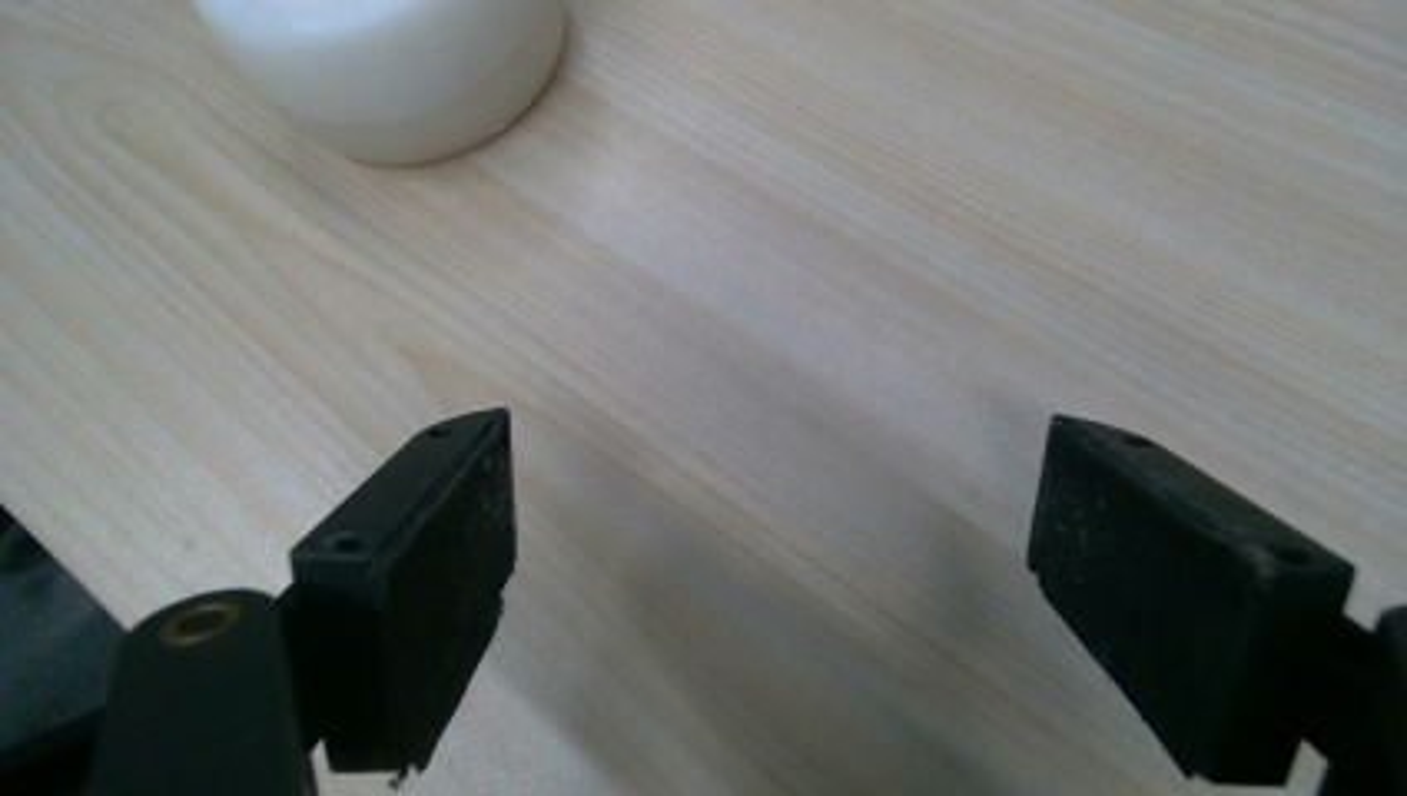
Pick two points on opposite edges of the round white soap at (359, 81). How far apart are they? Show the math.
Actual span ≈ 5.3 cm
Opposite edges: (250, 81), (545, 81)
Apparent span = 545 − 250 = 295 px
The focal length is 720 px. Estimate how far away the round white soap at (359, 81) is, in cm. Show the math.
Depth = focal length × actual span ÷ apparent span = 720 × 5.3 ÷ 295 = 12.9 cm
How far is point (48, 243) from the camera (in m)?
0.15
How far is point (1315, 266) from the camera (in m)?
0.13
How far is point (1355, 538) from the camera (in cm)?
11.5
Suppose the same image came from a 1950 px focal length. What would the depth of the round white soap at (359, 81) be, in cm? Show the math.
Depth = focal length × actual span ÷ apparent span = 1950 × 5.3 ÷ 295 = 35.0 cm
